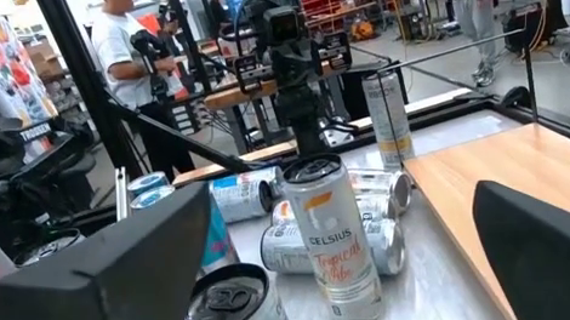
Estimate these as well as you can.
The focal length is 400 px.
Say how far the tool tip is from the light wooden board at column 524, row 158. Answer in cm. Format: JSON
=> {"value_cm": 44.0}
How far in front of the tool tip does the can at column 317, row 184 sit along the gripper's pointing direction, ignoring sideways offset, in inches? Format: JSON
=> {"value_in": 7.5}
